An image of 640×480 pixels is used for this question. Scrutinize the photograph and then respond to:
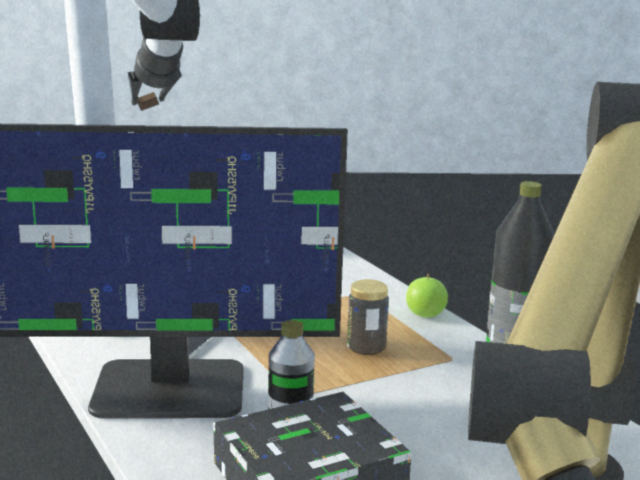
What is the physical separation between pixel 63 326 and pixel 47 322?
0.077 ft

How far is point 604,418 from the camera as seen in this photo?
1.110m

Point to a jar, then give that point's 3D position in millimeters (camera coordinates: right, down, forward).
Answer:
[368,317], at (78, 125, 1491)

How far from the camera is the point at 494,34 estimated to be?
16.432 ft

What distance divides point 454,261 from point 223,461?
2827 millimetres

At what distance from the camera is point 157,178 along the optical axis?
50.43 inches

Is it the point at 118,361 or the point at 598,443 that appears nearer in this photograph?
the point at 598,443

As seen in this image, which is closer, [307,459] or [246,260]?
[307,459]

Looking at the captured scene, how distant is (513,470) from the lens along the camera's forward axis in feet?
3.995

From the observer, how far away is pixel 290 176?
1.291 metres

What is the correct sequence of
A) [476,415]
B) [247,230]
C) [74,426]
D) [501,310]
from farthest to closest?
[74,426] > [501,310] > [247,230] > [476,415]

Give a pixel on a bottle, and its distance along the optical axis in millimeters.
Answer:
(290, 367), 1258 millimeters

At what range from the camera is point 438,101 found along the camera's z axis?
511.2cm

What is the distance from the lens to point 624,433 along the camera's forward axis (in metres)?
1.313

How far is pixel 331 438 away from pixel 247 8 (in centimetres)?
401.2

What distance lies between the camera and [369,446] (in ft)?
3.771

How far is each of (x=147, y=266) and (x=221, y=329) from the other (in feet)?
0.471

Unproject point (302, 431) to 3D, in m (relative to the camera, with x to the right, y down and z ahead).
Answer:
(-0.022, 0.243, 1.178)

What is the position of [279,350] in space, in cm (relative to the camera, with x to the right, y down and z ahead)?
(-5.5, 15.1, 126.7)
